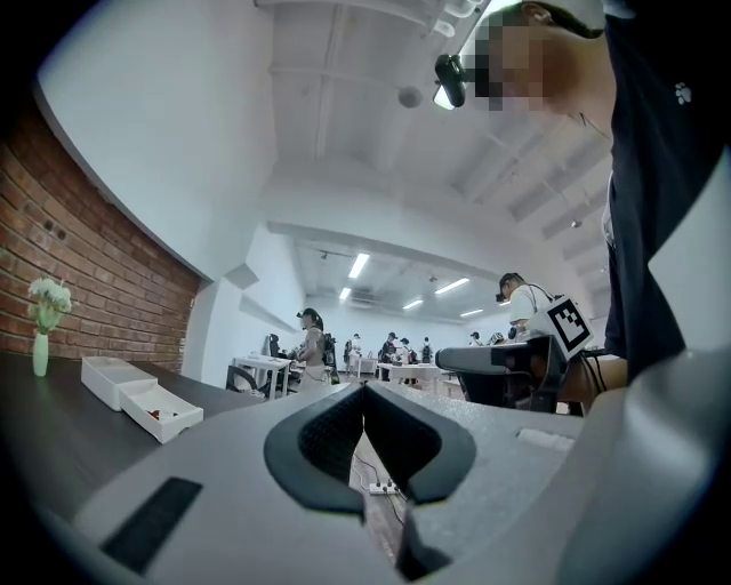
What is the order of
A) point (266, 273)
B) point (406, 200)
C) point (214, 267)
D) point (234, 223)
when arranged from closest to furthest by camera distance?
1. point (214, 267)
2. point (234, 223)
3. point (406, 200)
4. point (266, 273)

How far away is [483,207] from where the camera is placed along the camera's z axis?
2488 mm

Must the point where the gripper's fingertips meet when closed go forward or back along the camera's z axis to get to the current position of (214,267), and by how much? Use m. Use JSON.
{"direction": "forward", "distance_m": 0.996}

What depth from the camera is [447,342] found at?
520.2cm

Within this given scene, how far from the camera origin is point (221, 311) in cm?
121.1

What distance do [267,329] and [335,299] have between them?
2.40 metres

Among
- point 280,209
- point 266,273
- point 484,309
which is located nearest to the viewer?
point 280,209

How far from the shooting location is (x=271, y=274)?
249.2 cm

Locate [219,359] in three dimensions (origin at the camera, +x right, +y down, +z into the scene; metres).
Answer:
(-1.271, 0.565, 1.203)

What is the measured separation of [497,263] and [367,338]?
3.99m

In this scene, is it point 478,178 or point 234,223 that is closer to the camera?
point 234,223

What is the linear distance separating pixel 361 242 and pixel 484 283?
13.679 ft

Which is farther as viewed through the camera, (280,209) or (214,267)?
(280,209)

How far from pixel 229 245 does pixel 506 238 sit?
3921 millimetres

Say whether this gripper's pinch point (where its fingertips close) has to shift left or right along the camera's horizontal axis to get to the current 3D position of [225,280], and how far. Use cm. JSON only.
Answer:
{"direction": "left", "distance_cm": 119.5}

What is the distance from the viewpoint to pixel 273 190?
162.0cm

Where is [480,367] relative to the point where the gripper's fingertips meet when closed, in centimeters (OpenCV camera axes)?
(11.4, 2.3, 4.4)

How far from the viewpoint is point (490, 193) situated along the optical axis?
7.180 feet

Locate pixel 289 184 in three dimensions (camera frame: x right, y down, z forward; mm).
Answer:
(-857, -1268, 1685)

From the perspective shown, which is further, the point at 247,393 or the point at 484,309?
the point at 484,309

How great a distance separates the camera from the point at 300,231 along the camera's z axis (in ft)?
5.49

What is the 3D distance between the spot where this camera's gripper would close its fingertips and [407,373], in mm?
3866

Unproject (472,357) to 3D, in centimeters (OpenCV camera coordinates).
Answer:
(11.6, 6.7, 16.3)

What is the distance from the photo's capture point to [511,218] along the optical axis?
8.863ft

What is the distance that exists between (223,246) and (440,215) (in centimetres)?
249.1

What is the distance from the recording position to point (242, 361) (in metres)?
1.86

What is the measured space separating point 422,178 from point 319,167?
1498 mm
